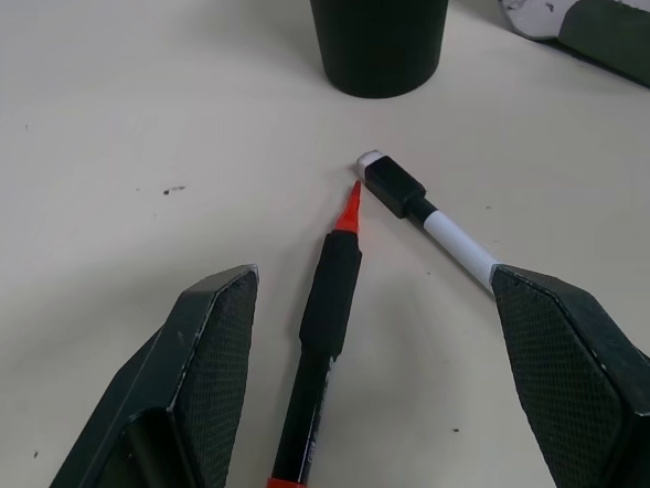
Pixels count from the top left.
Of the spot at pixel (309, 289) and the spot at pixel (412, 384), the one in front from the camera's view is the spot at pixel (412, 384).
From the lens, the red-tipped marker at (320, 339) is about 13.8 centimeters away.
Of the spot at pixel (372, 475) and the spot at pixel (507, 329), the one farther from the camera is the spot at pixel (372, 475).
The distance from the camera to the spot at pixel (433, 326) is 14.2 centimeters.
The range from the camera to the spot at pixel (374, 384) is 13.4 centimeters.
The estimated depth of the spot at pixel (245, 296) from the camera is 9.9 centimeters.
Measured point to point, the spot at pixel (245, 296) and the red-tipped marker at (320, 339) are 4.6 centimeters apart.
